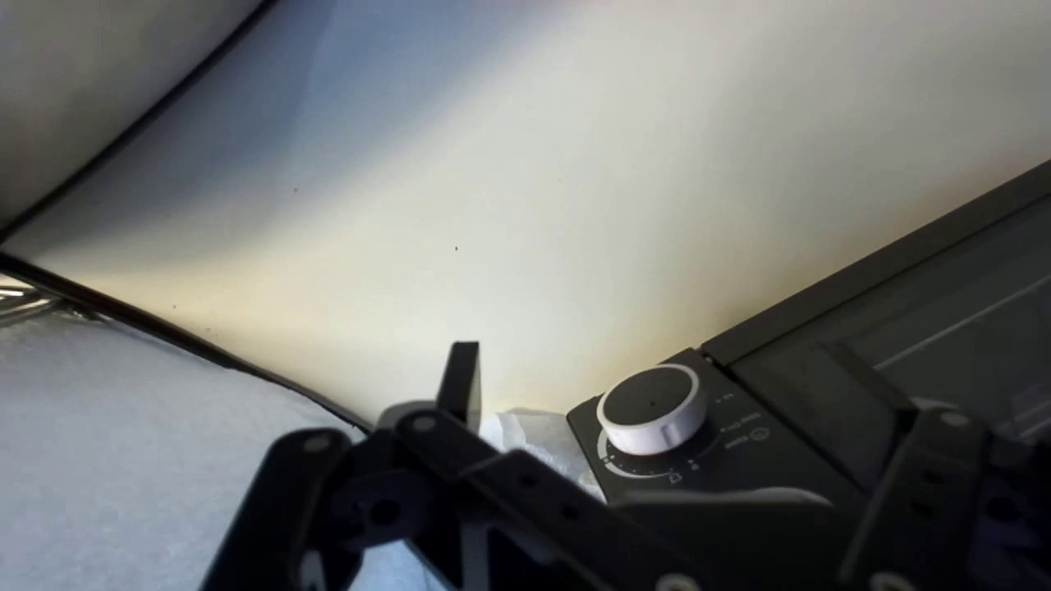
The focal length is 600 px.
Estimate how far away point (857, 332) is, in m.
0.250
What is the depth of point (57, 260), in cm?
26.4
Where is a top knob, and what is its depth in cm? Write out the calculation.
Location: (654, 405)
Opposite edges: (604, 430), (701, 392)
Span in pixels = √((701 - 604)² + (430 - 392)²) = 104 px
Real span ≈ 3.9 cm
Depth = focal length × real span / span in pixels = 600 × 3.9 / 104 = 22.5 cm
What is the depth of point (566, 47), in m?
0.268
